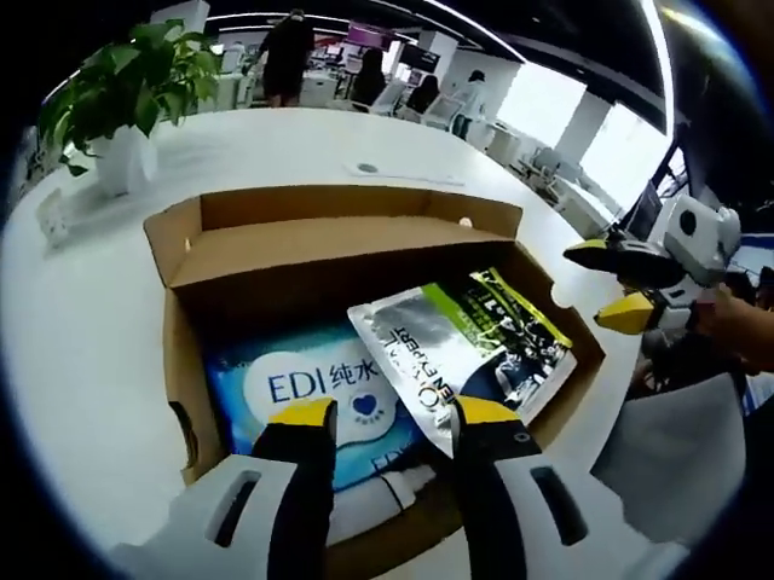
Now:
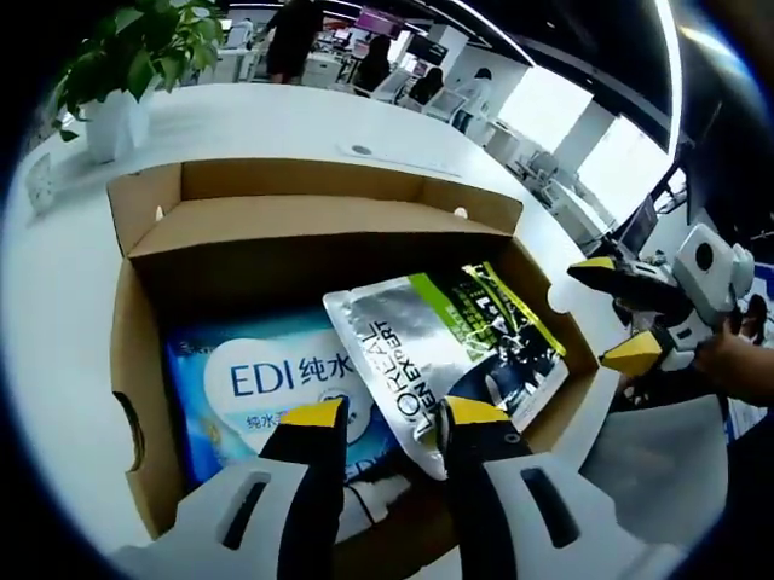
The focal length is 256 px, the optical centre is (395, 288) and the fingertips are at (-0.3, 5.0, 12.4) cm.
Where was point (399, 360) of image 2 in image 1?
[418, 360]
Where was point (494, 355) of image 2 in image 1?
[502, 352]
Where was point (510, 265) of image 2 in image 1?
[515, 268]
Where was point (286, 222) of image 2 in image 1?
[309, 248]
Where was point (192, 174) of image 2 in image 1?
[211, 206]
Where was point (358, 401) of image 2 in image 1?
[384, 399]
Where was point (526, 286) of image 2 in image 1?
[531, 286]
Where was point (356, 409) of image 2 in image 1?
[382, 406]
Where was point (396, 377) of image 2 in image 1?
[416, 375]
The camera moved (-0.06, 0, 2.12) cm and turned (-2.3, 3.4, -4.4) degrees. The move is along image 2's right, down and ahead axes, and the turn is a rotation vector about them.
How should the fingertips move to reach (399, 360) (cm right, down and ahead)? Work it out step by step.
Same point in image 1: (418, 360)
Lens distortion: small
Without the rotation = (418, 360) rotated by (2.3, -3.4, 4.4) degrees = (397, 350)
Shift in y = 350 - 360 = -10 px
Pixels from centre = 350 - 288 = 62 px
Depth = (focal length * move down - pixels from centre * move ahead) / shift = (256 * 0 - 62 * 2.12) / (-10) = (0 - 131.44) / (-10) = -131.44 / (-10) = 13.1 cm
Right of the camera = (x - centre x) * depth / focal length = (399 - 395) * 13.1 / 256 = 0.2 cm
Down from the camera = (y - centre y) * depth / focal length = (360 - 288) * 13.1 / 256 = 3.7 cm
Offset = (right, down, depth) - fingertips = (0.2, 3.7, 13.1) - (-0.3, 5.0, 12.4) = (0.5, -1.3, 0.7) cm
Between the fingers? maybe
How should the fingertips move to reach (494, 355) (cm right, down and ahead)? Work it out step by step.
Same point in image 1: (502, 352)
Lens distortion: too large to triangulate
Estimated depth ≈ 15.5 cm
Right of the camera ≈ 6.4 cm
Down from the camera ≈ 4.4 cm
Offset = (right, down, depth) - fingertips = (6.4, 4.4, 15.5) - (-0.3, 5.0, 12.4) = (6.7, -0.6, 3.1) cm
Between the fingers? no
